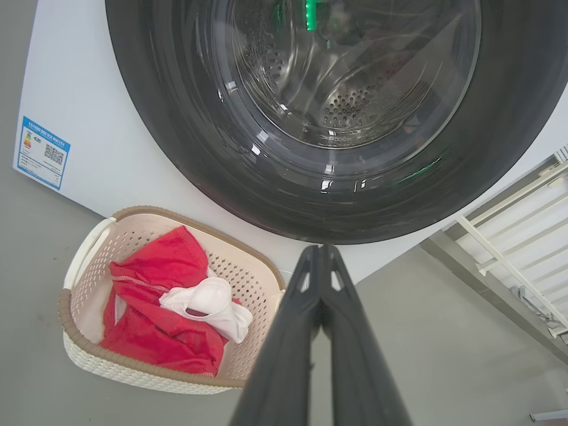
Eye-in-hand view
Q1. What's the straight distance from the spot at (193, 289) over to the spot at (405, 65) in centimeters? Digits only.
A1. 43

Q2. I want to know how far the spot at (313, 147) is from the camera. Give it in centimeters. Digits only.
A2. 43

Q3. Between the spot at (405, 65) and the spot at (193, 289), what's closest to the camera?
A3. spot at (405, 65)

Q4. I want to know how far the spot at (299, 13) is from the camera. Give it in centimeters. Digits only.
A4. 34

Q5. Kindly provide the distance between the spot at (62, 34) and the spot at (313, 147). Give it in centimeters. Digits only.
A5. 31

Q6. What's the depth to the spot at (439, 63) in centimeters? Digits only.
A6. 33

